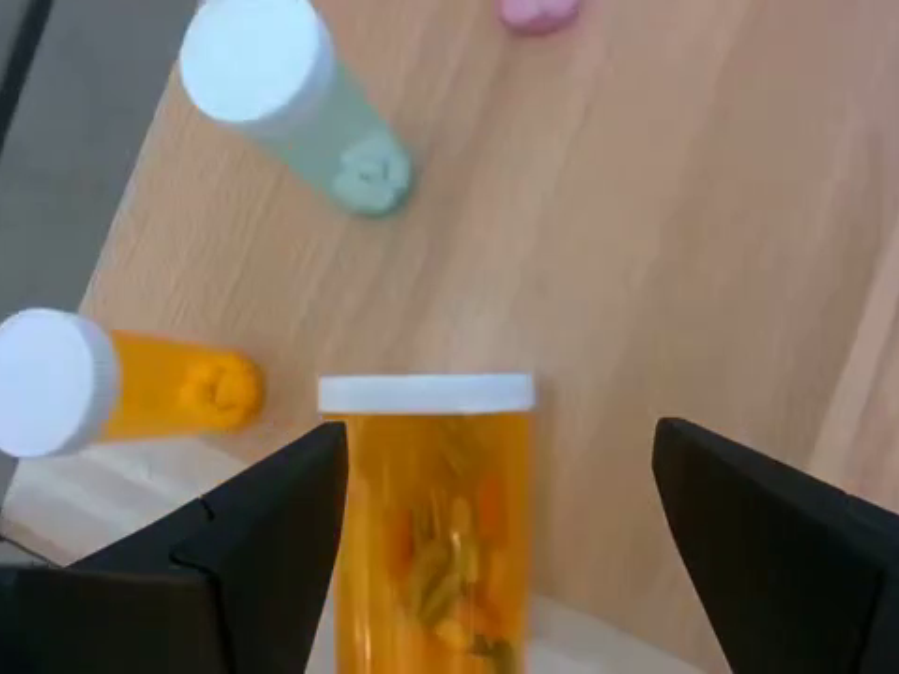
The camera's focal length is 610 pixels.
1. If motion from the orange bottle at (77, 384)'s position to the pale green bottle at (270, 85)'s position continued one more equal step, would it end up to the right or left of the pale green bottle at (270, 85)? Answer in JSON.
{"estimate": "right"}
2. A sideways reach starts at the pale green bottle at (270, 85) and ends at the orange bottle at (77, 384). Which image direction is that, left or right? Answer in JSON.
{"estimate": "left"}
